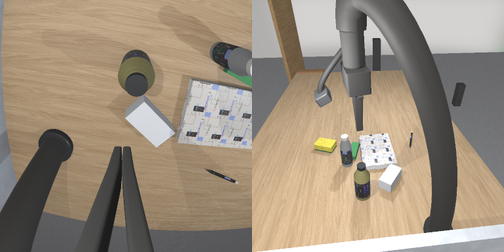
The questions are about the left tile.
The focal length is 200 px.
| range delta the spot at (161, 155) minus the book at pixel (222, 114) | 87 millimeters. |
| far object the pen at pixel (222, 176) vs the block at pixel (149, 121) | The pen. |
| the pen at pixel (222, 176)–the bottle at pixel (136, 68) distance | 421 millimeters. |
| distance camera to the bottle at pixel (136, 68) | 274 millimeters. |
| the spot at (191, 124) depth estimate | 429 millimeters. |
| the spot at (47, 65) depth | 404 millimeters. |
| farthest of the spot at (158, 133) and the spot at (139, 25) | The spot at (158, 133). |
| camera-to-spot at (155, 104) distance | 437 millimeters. |
